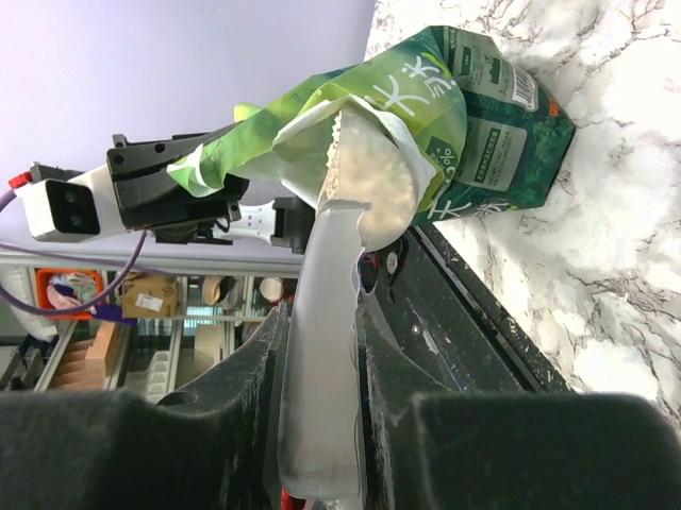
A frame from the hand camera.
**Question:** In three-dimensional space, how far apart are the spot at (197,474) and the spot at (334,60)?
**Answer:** 78 centimetres

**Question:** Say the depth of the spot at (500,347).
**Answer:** 36 centimetres

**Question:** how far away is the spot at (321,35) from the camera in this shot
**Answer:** 72 centimetres

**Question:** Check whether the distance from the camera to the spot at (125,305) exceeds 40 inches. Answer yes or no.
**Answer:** yes

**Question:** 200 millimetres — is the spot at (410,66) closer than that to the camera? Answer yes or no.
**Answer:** no

